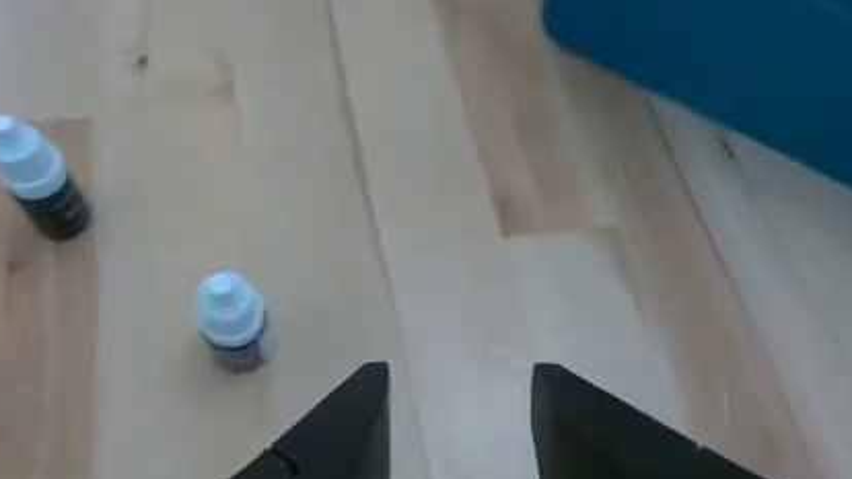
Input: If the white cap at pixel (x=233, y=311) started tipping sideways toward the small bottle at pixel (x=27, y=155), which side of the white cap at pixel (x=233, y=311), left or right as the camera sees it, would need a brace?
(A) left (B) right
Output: (A) left
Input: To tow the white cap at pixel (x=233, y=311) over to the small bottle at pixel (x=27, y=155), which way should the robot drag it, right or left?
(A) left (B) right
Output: (A) left
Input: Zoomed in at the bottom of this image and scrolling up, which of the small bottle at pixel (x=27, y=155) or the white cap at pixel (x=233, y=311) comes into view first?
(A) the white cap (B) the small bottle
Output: (A) the white cap
